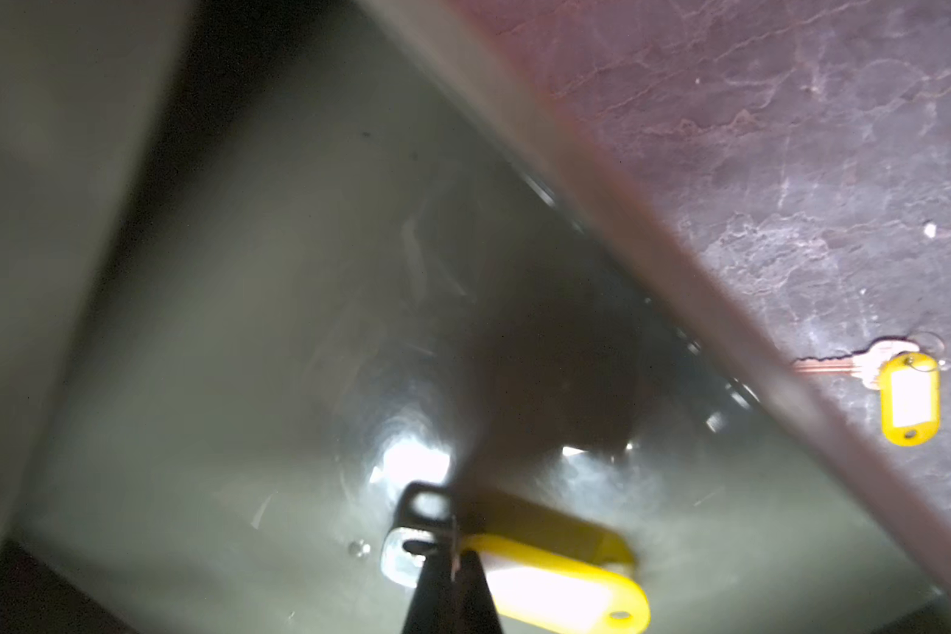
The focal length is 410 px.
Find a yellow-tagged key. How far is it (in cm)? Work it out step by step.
Position in the image: (909, 375)
Edge pixels: (908, 353), (909, 446)
Size in pixels = √((909 − 908)² + (446 − 353)²) = 93 px
Real size ≈ 4.8 cm
Distance = focal length × real size / size in pixels = 410 × 4.8 / 93 = 21.2 cm
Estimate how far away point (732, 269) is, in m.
0.205
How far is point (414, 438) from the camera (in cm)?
11.3
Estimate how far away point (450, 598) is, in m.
0.077
